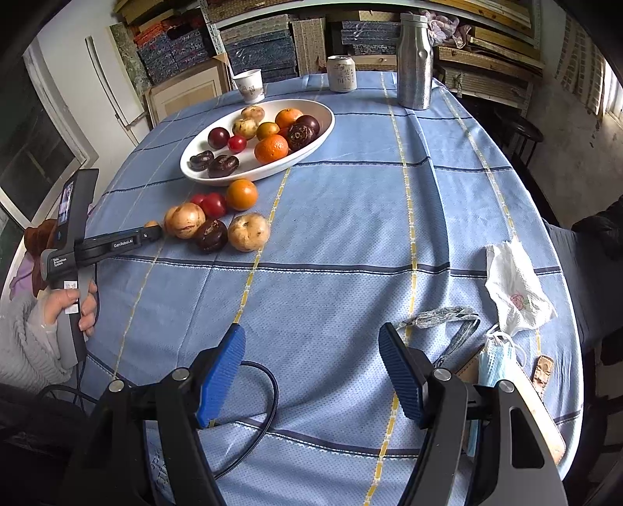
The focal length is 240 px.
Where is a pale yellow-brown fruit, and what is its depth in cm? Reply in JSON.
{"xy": [249, 231], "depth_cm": 23.2}
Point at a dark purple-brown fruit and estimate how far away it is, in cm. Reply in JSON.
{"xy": [210, 238], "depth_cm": 24.6}
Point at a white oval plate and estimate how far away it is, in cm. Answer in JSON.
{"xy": [247, 164], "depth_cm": 32.3}
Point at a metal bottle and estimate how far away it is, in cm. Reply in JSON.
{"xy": [414, 99], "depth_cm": 35.6}
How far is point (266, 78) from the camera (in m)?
1.09
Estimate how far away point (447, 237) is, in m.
0.21
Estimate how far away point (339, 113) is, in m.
0.39
